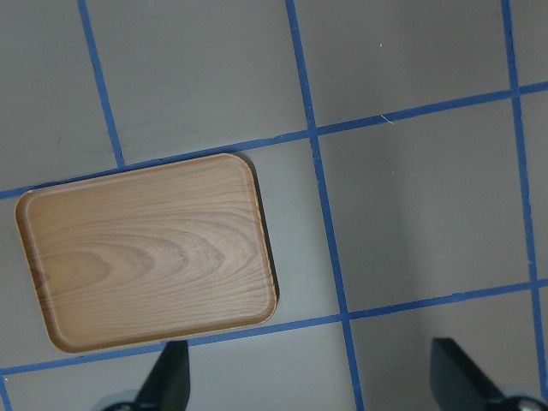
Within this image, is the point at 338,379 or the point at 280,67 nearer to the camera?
the point at 280,67

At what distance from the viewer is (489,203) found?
490 millimetres

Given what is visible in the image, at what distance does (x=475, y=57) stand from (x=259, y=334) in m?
0.434

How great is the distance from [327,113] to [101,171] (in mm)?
293

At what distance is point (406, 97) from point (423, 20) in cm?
8.9

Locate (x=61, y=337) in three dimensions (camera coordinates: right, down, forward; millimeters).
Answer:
(-291, 177, 536)

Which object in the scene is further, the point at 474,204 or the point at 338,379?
the point at 338,379

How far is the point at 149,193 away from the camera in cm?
50.4

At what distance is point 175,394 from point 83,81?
46.8cm

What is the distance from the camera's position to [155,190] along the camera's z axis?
19.83 inches

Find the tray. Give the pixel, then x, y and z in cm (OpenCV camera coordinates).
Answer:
(150, 248), at (-16.3, 5.4, 51.4)

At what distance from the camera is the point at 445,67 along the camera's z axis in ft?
1.543

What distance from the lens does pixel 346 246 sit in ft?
1.658

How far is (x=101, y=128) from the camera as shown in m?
0.497

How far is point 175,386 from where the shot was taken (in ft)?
0.422

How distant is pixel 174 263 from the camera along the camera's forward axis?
51.5 cm

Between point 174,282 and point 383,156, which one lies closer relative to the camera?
point 383,156

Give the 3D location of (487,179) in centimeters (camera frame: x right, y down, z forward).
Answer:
(25.9, -3.4, 48.6)
